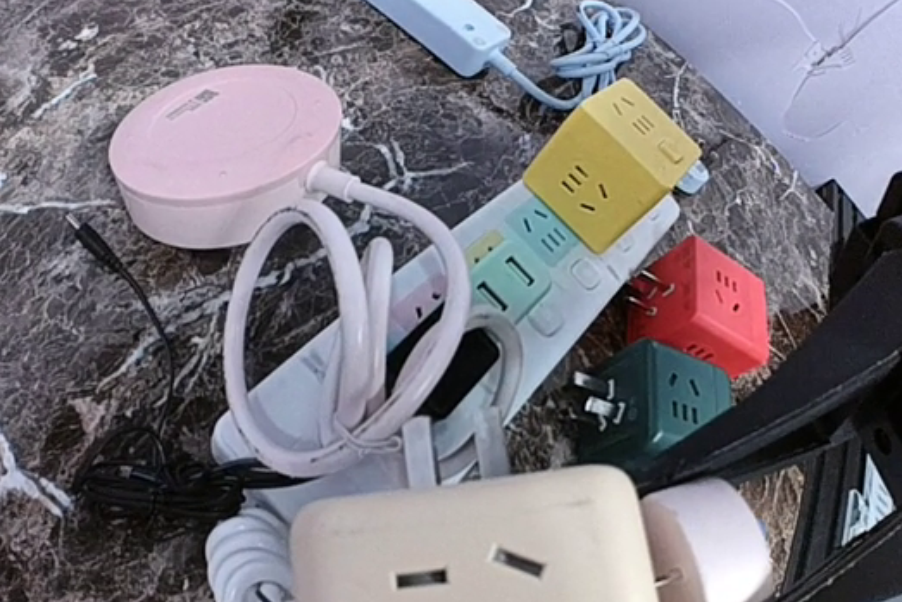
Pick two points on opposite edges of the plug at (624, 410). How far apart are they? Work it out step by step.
Actual size ~ 7.2 cm
Endpoints: (579, 436), (709, 365)
Size in the image = sqrt((709 - 579)**2 + (436 - 365)**2) = 148 px
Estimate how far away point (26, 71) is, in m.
0.210
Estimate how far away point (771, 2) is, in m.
0.510
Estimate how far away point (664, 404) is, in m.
0.253
